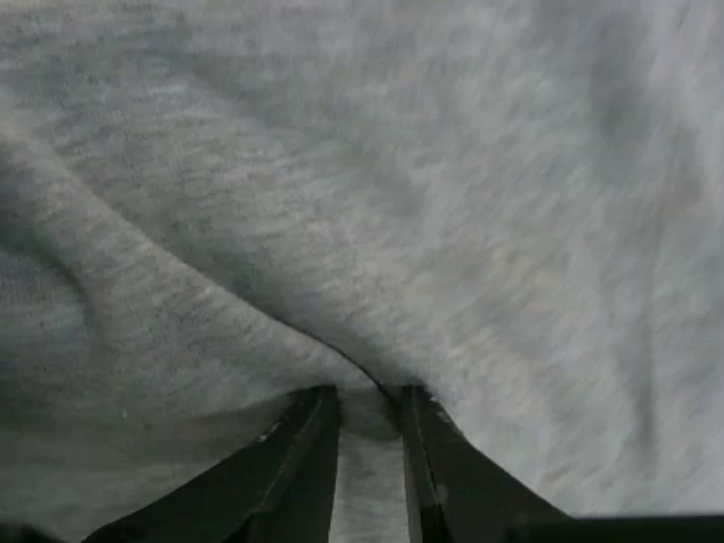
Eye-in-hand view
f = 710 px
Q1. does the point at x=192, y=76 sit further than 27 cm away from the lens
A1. no

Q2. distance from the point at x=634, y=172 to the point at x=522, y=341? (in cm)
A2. The actual distance between the point at x=634, y=172 and the point at x=522, y=341 is close to 5.0 cm.

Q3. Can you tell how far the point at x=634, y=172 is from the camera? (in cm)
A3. The camera sees the point at x=634, y=172 at a depth of 17.1 cm.

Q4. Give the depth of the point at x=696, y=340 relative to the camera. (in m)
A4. The point at x=696, y=340 lies at roughly 0.195 m from the camera.

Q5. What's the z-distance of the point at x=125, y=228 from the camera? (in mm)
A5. The estimated depth of the point at x=125, y=228 from the camera is 117 mm.

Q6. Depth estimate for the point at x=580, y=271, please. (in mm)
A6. The camera sees the point at x=580, y=271 at a depth of 171 mm.

